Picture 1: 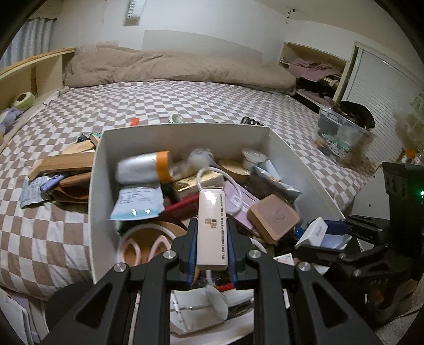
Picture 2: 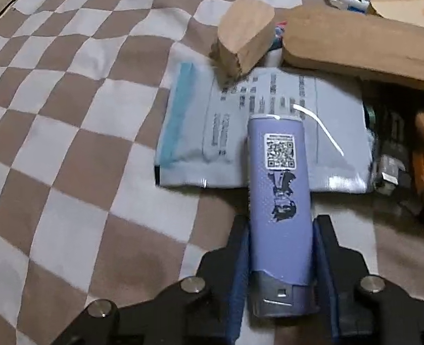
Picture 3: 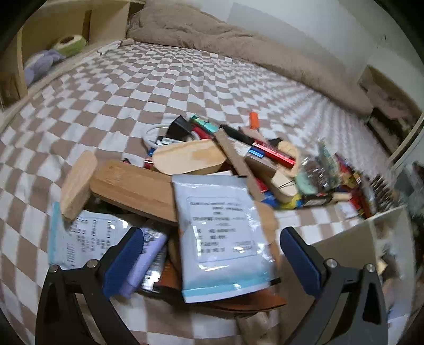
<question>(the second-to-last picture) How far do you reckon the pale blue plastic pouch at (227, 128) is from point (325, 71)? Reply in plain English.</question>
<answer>roughly 5.9 cm</answer>
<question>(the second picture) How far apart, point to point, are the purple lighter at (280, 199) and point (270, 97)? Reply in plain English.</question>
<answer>Approximately 5.1 cm.</answer>
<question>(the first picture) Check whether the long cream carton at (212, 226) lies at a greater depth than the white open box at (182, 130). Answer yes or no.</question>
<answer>no</answer>
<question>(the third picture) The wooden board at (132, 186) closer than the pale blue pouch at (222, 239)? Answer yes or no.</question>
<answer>no</answer>
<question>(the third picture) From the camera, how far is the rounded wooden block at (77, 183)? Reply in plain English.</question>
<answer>About 10.9 cm from the camera.</answer>
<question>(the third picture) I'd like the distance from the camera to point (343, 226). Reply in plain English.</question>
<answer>Point (343, 226) sits about 21.8 cm away.</answer>
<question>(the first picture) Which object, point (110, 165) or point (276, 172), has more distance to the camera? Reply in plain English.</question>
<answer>Looks like point (276, 172).</answer>
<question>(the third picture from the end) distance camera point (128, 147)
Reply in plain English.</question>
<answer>About 21.6 cm.</answer>
